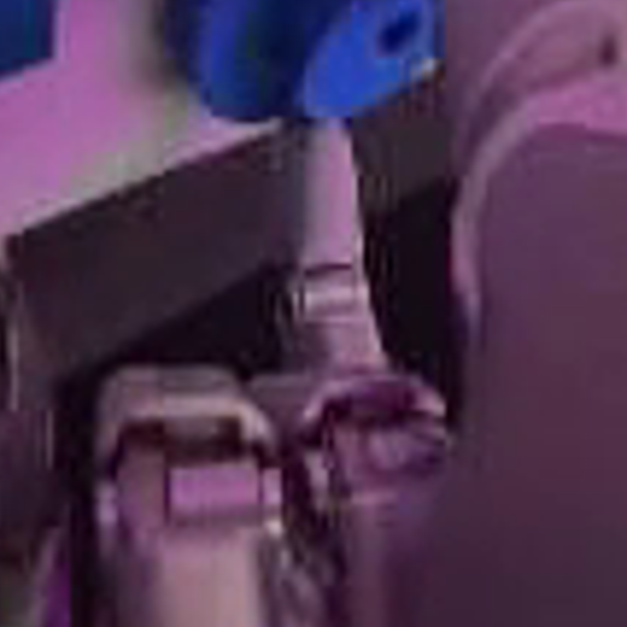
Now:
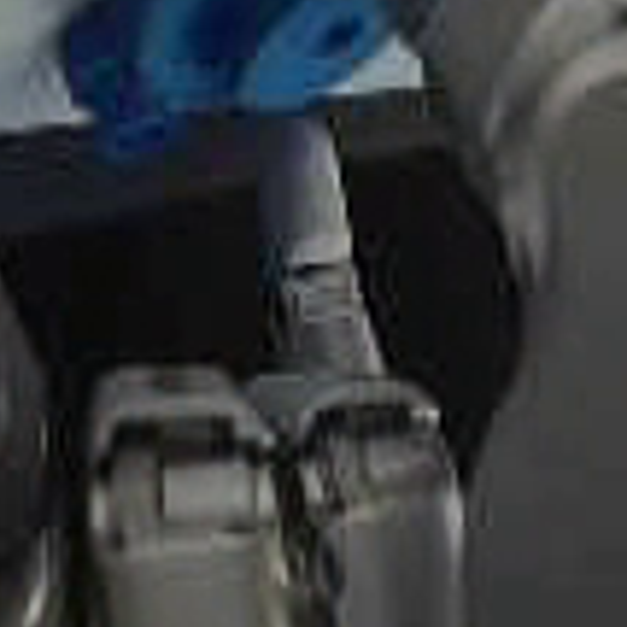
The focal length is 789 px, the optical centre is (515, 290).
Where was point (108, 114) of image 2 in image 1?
out of view
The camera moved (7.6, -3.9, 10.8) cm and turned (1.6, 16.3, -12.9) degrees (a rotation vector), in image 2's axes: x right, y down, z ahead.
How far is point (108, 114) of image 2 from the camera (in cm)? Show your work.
Same point in image 1: out of view, so can't triangulate
Depth by eye ≈ 13.3 cm
